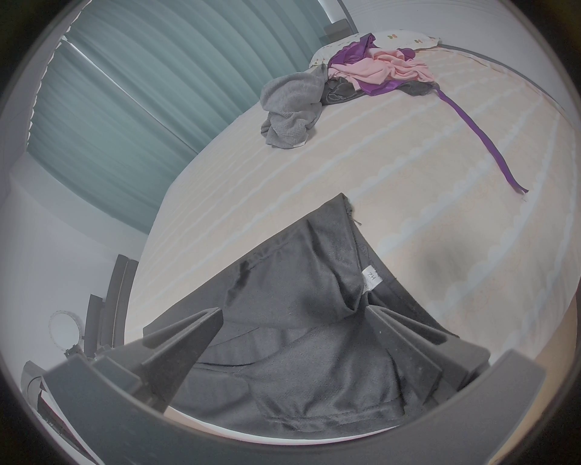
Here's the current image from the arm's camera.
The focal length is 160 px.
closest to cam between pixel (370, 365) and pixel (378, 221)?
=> Pixel (370, 365).
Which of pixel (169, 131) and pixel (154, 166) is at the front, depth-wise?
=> Pixel (169, 131).
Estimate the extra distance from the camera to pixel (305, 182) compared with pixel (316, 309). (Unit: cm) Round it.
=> Approximately 9 cm.
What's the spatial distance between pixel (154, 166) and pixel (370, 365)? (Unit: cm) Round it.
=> Approximately 207 cm.
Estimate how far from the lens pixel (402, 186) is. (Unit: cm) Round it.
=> Approximately 16 cm.
